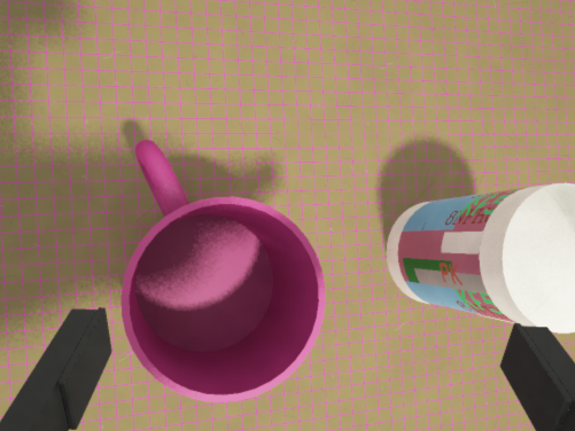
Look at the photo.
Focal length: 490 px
Is it the surface at (377,94) or the bottle located at (520,256) that's farther from the camera? Answer in a sentence.
My answer is the surface at (377,94).
What's the depth of the surface at (29,268) in this frame? Tell me briefly.
254 mm or so.
The surface at (76,284) and the surface at (447,185): which is further from the camera? Answer in a sentence.
The surface at (447,185) sits farther back.
What's the camera's distance to the mug located at (219,292)? Tell me briefly.
Roughly 277 mm.
i need the depth for the surface at (371,22)
Tell me briefly.
Roughly 316 mm.
Estimate the distance from the camera to the surface at (387,87). Tell me briefly.
317 mm or so.
Estimate the real-world distance between the surface at (377,94) and the surface at (387,87). Answer in a sentence.
It's about 9 mm.
Distance from the mug located at (219,292) to the bottle located at (520,256)? Tell me briefly.
Roughly 156 mm in a straight line.
